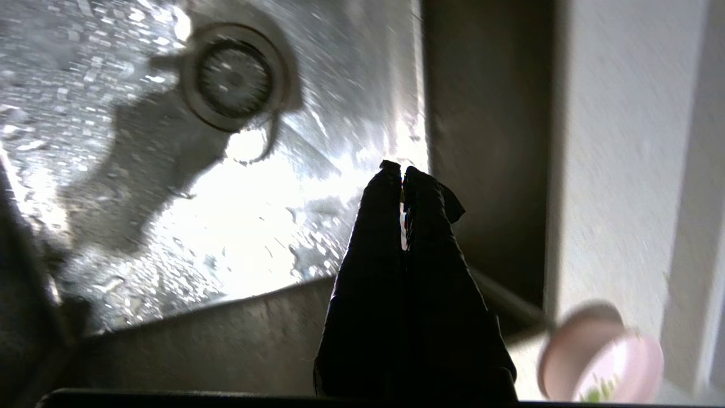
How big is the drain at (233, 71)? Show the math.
Physical size: about 11.3 cm
Opposite edges: (233, 24), (233, 131)
Size in the image = 131 - 24 = 107 px
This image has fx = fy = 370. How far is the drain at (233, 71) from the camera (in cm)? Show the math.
Depth = focal length * physical size / size in the image = 370 * 11.3 / 107 = 39.1 cm
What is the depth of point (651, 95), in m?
0.35
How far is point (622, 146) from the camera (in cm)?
35.5
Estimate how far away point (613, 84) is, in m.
0.33
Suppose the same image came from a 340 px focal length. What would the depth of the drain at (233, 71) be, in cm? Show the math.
Depth = focal length * physical size / size in the image = 340 * 11.3 / 107 = 35.9 cm
